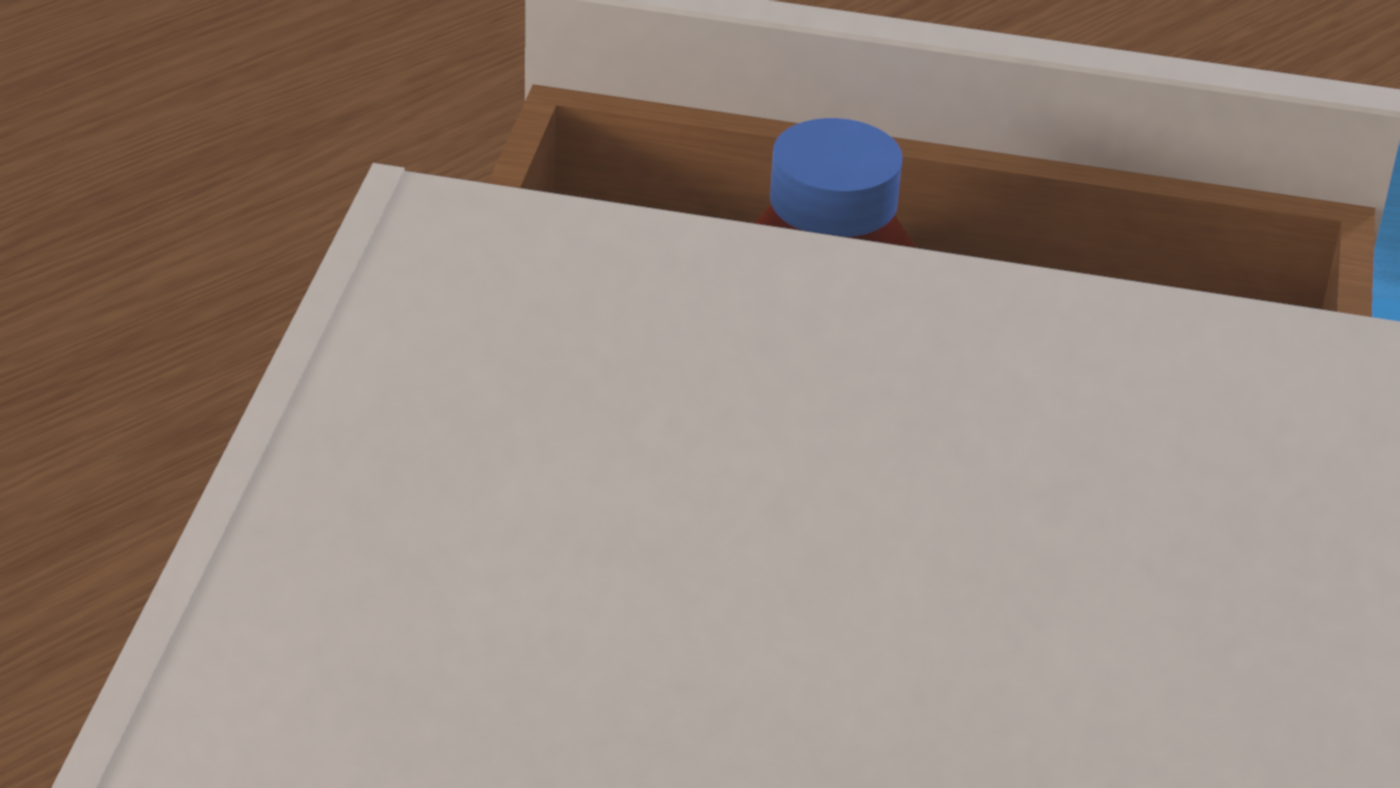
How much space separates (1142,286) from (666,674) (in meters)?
0.158

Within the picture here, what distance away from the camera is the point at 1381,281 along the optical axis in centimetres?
115.6

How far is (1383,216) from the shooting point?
3.821 ft

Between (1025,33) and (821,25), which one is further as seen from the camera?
(1025,33)

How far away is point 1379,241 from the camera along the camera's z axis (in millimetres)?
1163

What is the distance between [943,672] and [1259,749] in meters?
0.058

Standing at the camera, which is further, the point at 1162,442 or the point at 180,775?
the point at 1162,442

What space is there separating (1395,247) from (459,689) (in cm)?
72.5

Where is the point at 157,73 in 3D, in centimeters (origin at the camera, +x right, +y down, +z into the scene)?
(-52.5, -31.0, 282.8)

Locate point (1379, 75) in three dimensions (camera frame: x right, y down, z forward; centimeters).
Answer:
(67.9, -31.8, 292.0)

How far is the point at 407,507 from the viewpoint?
558 millimetres

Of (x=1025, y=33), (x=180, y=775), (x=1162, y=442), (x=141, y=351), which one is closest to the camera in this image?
(x=180, y=775)

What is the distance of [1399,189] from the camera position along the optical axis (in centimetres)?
116.5

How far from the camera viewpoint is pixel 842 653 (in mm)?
531

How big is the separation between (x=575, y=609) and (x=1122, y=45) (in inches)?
97.56

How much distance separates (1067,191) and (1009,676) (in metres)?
0.219

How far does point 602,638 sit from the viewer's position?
532mm

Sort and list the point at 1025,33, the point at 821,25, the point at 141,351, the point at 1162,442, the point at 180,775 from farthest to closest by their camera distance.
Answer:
the point at 1025,33 > the point at 141,351 > the point at 821,25 > the point at 1162,442 > the point at 180,775

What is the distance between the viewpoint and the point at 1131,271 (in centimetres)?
73.0

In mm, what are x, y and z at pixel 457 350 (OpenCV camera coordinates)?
(-49, -9, 596)

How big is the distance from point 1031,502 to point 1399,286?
628 mm

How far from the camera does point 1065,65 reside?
708 mm
